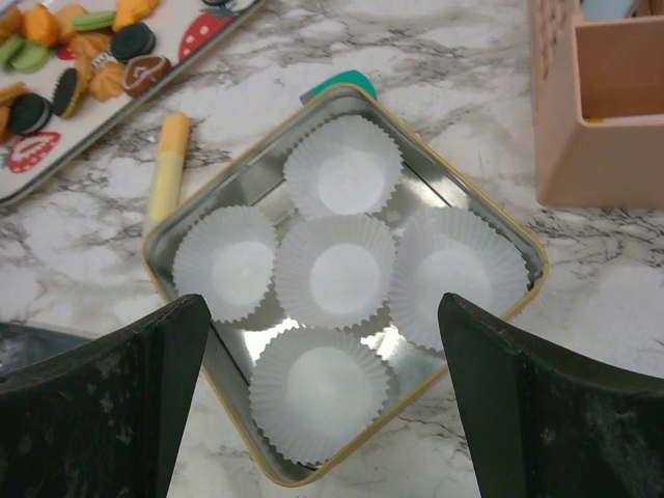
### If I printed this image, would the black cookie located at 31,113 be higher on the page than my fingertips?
yes

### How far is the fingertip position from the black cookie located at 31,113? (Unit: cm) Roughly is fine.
41

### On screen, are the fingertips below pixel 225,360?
no

